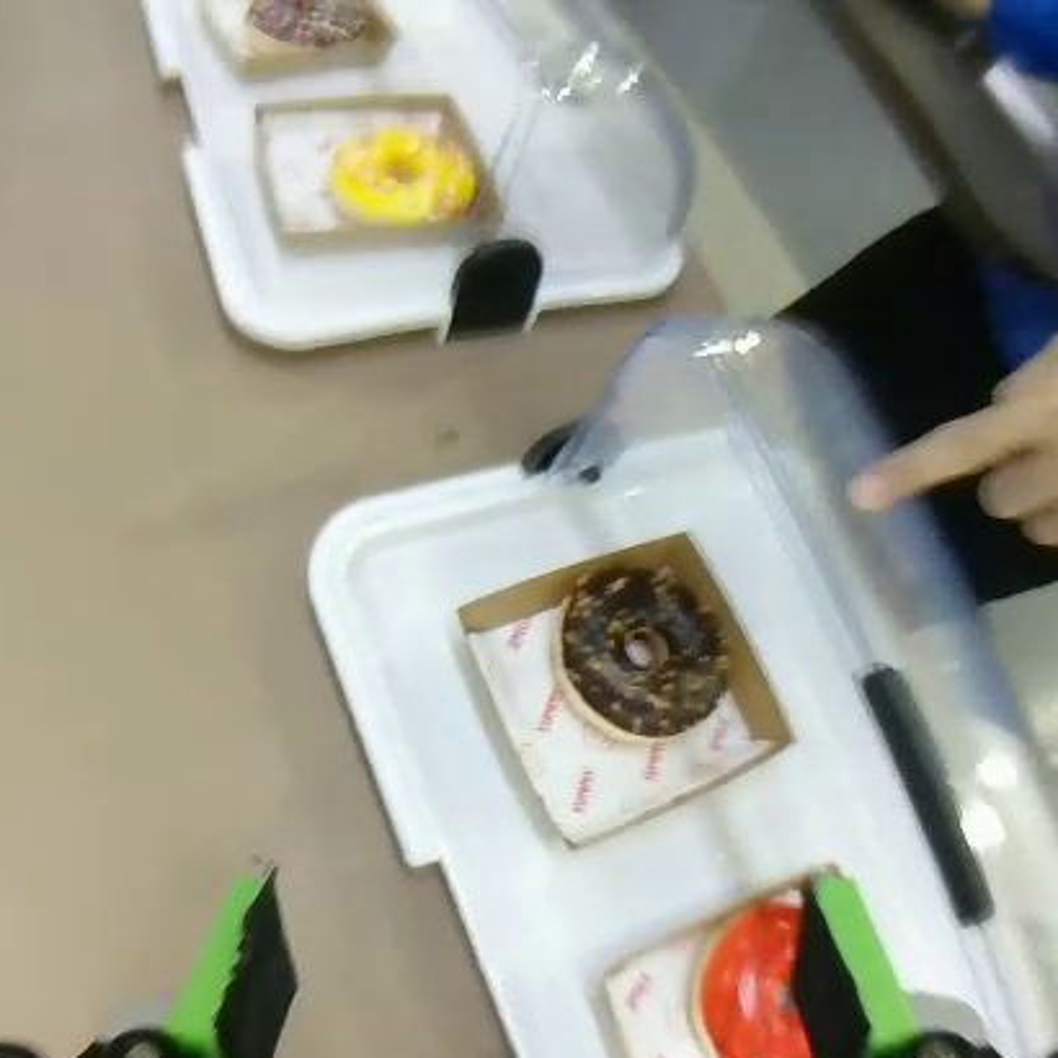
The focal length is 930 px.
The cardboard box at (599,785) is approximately 138 millimetres in width.
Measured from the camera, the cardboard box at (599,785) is 466 millimetres away.
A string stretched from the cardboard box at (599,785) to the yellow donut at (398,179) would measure 396 millimetres.
